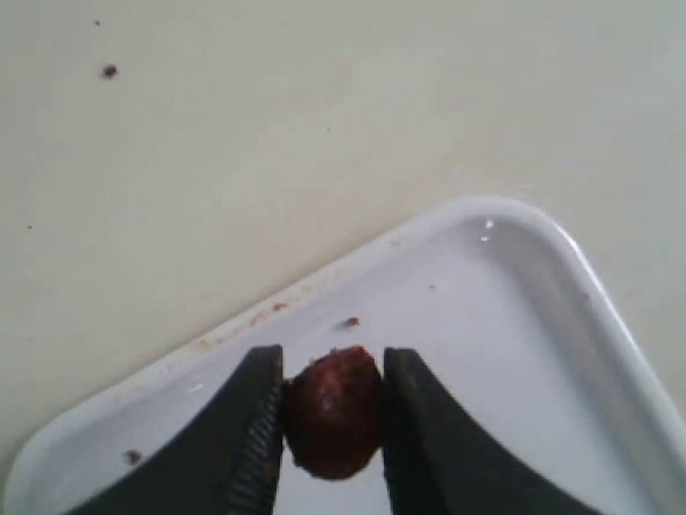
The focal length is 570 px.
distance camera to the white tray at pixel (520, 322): 7.0 inches.
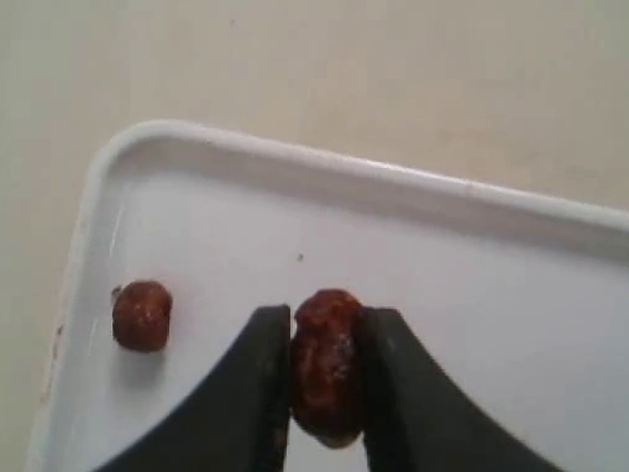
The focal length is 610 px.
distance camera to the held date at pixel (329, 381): 4.3 inches.
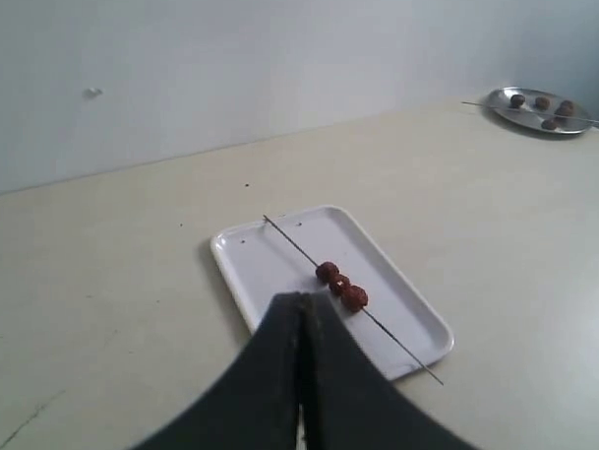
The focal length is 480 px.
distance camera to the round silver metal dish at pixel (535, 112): 37.5 inches.
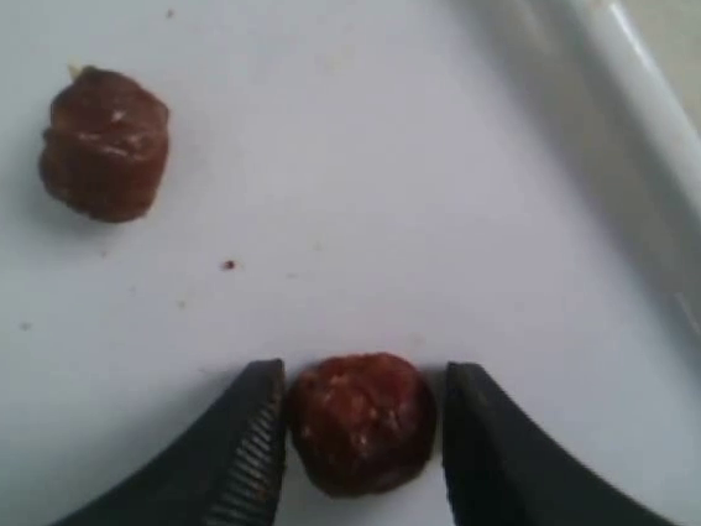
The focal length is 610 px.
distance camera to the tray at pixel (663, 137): 4.1 inches.
